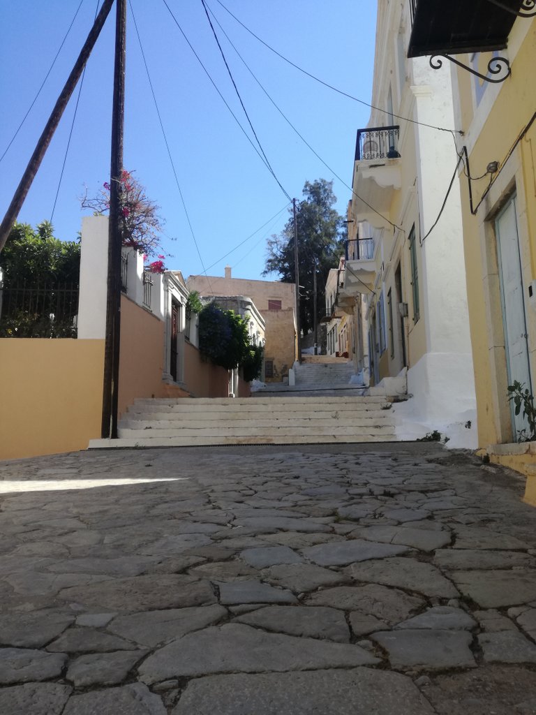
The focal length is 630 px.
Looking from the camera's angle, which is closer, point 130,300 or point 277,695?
point 277,695

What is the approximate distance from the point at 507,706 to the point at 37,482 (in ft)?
18.2

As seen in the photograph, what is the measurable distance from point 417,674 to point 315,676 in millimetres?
287

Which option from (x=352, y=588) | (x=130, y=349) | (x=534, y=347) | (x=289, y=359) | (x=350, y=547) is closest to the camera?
(x=352, y=588)

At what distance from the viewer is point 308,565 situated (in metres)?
2.99

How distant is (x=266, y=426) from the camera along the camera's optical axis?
1032cm

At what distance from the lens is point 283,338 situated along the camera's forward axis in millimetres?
37344

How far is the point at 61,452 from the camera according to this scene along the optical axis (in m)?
10.3

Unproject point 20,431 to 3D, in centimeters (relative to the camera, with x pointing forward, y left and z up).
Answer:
(1054, 412, -124)

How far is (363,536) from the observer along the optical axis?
11.5ft

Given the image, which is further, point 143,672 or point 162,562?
point 162,562

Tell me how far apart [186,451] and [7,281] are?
18.3ft

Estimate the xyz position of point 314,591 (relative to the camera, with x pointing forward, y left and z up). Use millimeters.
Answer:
(2598, -191, -962)

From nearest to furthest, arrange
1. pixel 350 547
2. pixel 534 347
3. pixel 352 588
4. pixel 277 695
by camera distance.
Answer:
pixel 277 695
pixel 352 588
pixel 350 547
pixel 534 347

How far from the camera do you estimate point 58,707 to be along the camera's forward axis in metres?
1.64

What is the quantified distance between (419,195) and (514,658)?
364 inches

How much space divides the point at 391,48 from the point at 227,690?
13.7 metres

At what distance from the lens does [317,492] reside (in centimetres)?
508

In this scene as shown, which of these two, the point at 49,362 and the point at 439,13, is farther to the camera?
the point at 49,362

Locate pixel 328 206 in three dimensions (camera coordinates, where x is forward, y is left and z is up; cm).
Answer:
(4831, -461, 1155)

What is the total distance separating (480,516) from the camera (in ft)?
13.1

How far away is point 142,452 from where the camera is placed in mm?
9016

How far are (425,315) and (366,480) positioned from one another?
4870mm
